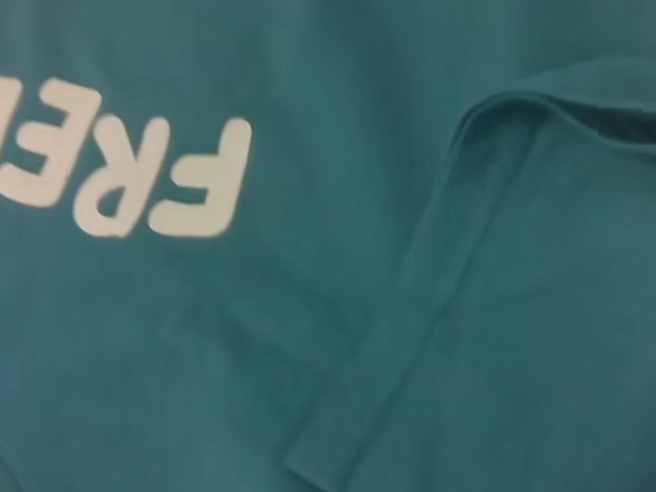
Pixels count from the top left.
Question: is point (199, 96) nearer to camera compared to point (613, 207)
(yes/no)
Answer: no

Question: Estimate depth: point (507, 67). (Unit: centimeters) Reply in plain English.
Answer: The z-distance from the camera to point (507, 67) is 28.7 centimeters.

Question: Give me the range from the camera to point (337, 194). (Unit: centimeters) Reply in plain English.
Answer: The depth of point (337, 194) is 29.4 centimeters.

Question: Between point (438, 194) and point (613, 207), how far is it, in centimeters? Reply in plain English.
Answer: The segment joining point (613, 207) and point (438, 194) has a length of 5.5 centimeters.

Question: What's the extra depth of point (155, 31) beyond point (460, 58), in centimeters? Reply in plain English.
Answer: Taking point (460, 58) as the reference, point (155, 31) is farther away by 5.7 centimeters.

